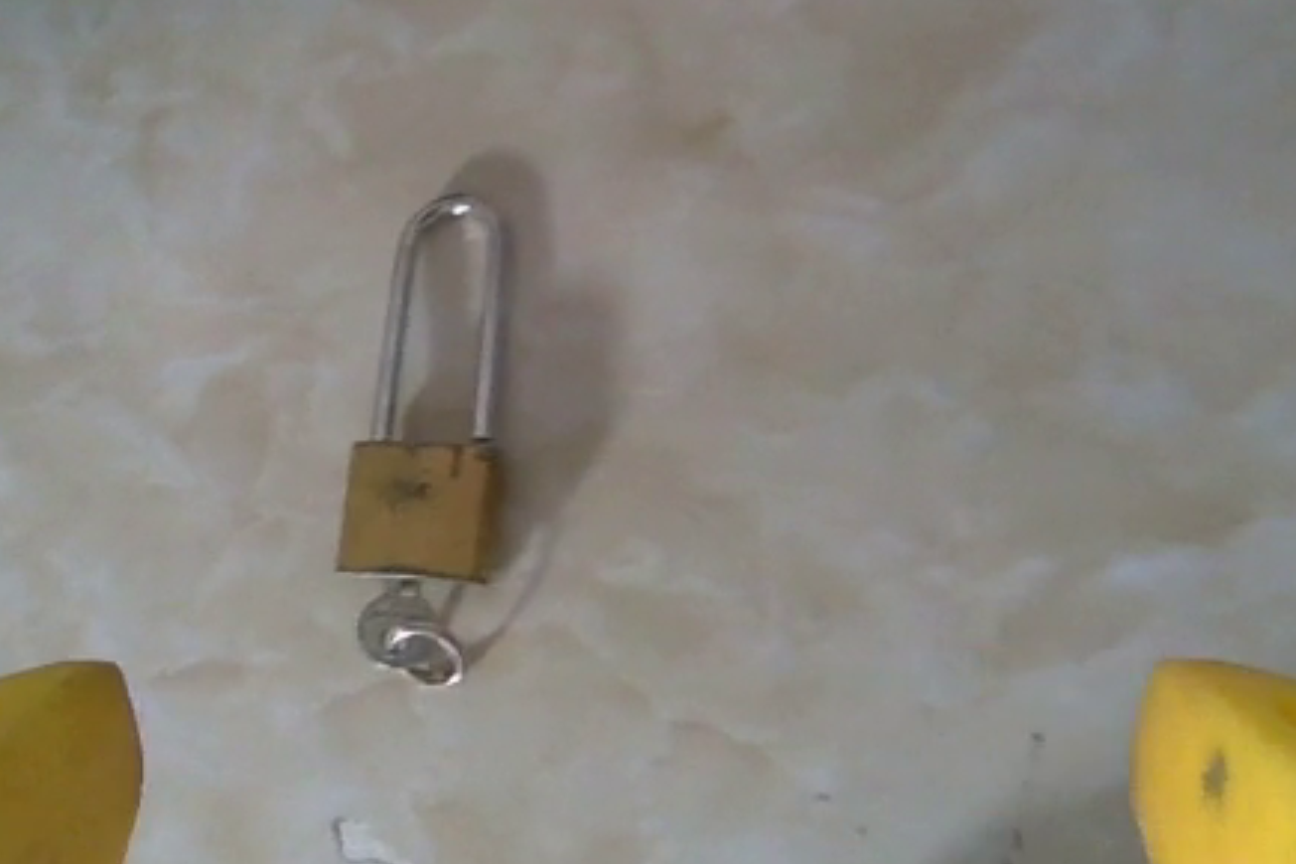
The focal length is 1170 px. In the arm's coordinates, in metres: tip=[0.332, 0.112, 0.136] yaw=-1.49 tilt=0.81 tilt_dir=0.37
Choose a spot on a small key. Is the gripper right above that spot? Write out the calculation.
Small key: pixel (406, 630)
Spot straight below the gripper: (841, 672)
Gap right in the image ≈ -0.083 m
Gap up in the image ≈ 0.008 m
Image right, in the arm's axes = (cos(yaw), sin(yaw)) = (cos(-1.49), sin(-1.49)) = (0.081, -0.997)
Image up, in the arm's axes = (-sin(yaw), cos(yaw)) = (0.997, 0.081)
Move = gap right * image right + gap up * image up = -0.083 * (0.081, -0.997) + 0.008 * (0.997, 0.081) = (0.001, 0.083) m
New position = tip + move = (0.332, 0.112) + (0.001, 0.083) = (0.333, 0.195) m
Length of the move = sqrt(0.001^2 + 0.083^2) = 0.083 m
Lined up (within 0.02 m)? 0.083 >= 0.02, so no
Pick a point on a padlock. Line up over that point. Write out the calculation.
Padlock: pixel (418, 504)
Spot straight below the gripper: (841, 672)
Gap right in the image ≈ -0.076 m
Gap up in the image ≈ 0.030 m
Image right, in the arm's axes = (cos(yaw), sin(yaw)) = (cos(-1.49), sin(-1.49)) = (0.081, -0.997)
Image up, in the arm's axes = (-sin(yaw), cos(yaw)) = (0.997, 0.081)
Move = gap right * image right + gap up * image up = -0.076 * (0.081, -0.997) + 0.030 * (0.997, 0.081) = (0.024, 0.078) m
New position = tip + move = (0.332, 0.112) + (0.024, 0.078) = (0.356, 0.190) m
Length of the move = sqrt(0.024^2 + 0.078^2) = 0.082 m
Lined up before moving (within 0.02 m)? 0.082 >= 0.02, so no
